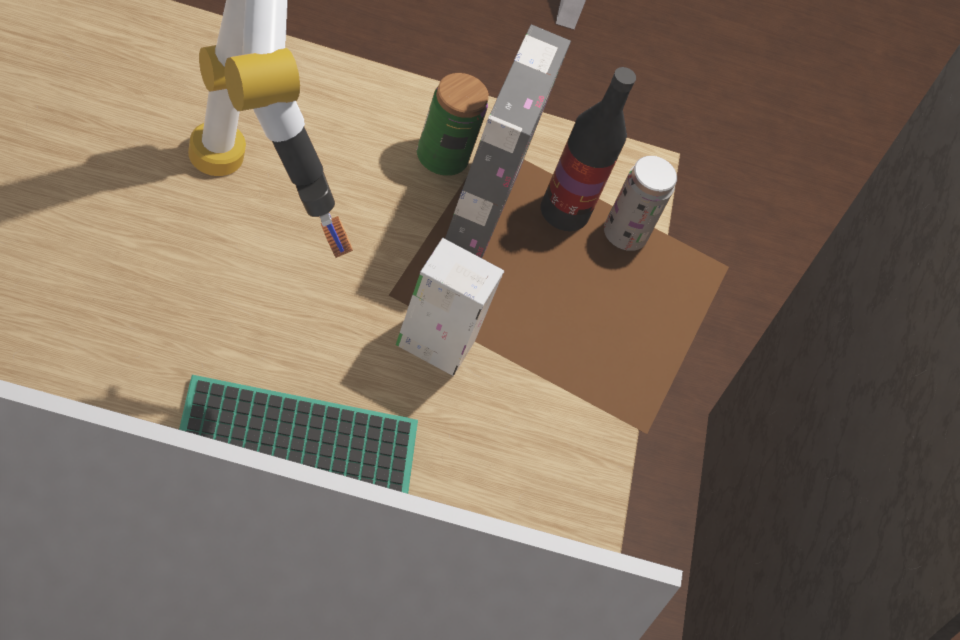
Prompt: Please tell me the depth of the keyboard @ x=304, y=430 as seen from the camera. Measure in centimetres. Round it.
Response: ~210 cm

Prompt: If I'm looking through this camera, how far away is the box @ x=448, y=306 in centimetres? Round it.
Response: ~211 cm

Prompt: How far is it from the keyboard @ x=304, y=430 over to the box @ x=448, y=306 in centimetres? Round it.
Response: ~24 cm

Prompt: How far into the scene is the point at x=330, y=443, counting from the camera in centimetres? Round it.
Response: ~210 cm

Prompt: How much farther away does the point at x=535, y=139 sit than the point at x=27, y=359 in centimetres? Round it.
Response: ~41 cm

